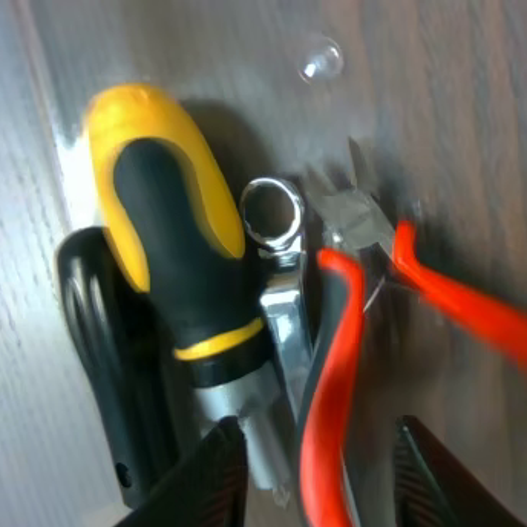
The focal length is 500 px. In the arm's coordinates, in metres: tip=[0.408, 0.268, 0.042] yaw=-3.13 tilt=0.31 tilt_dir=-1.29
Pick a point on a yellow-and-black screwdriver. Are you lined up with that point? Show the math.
Yellow-and-black screwdriver: at (173, 224)
Where the gripper would land: (324, 415)
Error right in the picture ≈ -0.036 m
Error up in the picture ≈ 0.042 m
Picture right, in the arm's axes = (cos(yaw), sin(yaw)) = (cos(-3.13), sin(-3.13)) = (-1.000, -0.012)
Picture up, in the arm's axes = (-sin(yaw), cos(yaw)) = (0.012, -1.000)
Move = error right × picture right + error up × picture up = -0.036 × (-1.000, -0.012) + 0.042 × (0.012, -1.000) = (0.037, -0.042) m
New position = tip + move = (0.408, 0.268) + (0.037, -0.042) = (0.445, 0.226) m
Length of the move = √(0.037² + (-0.042)²) = 0.056 m
Lined up (within 0.02 m)? 0.056 ≥ 0.02, so no
